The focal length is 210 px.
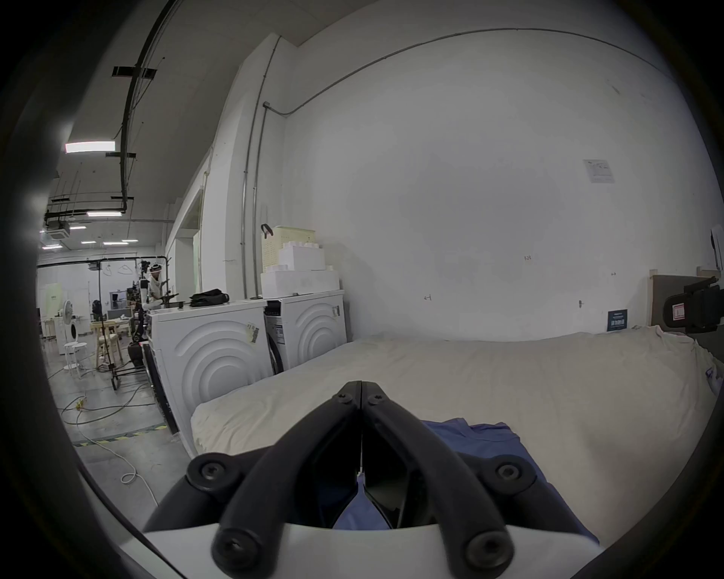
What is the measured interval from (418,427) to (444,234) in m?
1.343

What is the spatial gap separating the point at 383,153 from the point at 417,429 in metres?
1.753

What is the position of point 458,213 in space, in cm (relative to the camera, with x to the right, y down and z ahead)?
(59.3, -47.6, 118.6)

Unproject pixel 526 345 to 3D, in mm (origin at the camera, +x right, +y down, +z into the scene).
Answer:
(838, 282, 861)

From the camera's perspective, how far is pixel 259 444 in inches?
16.07

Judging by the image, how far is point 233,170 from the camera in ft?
5.245

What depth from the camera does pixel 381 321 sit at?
1543 millimetres

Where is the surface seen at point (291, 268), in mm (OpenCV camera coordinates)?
(-435, -130, 1247)

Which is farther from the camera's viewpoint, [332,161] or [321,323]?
[332,161]

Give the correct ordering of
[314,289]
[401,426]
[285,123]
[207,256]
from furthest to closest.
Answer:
[285,123], [207,256], [314,289], [401,426]

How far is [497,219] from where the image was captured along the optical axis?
105.6 cm

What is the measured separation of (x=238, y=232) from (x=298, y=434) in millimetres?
2069

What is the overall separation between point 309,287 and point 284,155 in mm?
1854

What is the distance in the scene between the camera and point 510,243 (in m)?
1.031

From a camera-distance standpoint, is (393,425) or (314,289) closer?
(393,425)

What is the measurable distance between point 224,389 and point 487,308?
144.4 centimetres

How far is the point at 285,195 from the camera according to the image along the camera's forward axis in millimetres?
2092

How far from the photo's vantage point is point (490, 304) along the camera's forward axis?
1.121 metres

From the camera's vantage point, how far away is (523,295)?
1009mm

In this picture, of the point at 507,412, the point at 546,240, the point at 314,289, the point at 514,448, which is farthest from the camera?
the point at 314,289

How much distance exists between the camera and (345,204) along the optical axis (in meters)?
1.654

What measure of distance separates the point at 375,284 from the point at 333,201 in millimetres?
808

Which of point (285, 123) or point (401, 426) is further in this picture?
point (285, 123)
